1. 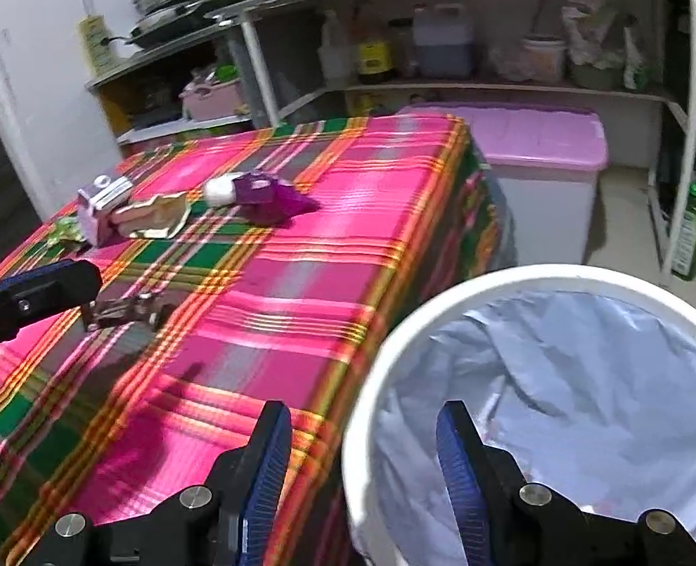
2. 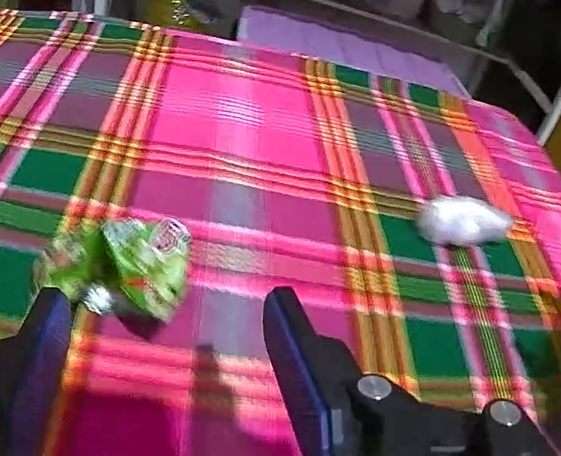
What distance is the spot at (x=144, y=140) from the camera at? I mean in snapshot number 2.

The depth is 0.270 m.

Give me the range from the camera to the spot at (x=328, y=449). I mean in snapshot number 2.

The spot at (x=328, y=449) sits about 0.076 m away.

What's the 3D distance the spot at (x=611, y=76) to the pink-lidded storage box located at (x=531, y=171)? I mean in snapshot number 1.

Somewhere around 0.423 m.

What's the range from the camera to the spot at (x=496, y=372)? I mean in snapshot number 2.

Depth: 0.222 m.

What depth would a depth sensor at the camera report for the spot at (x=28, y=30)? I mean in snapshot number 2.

Somewhere near 0.328 m.

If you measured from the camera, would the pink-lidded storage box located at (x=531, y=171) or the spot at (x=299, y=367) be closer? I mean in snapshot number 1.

The spot at (x=299, y=367).

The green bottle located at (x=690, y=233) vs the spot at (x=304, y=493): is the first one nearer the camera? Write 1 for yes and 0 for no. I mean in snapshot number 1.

0

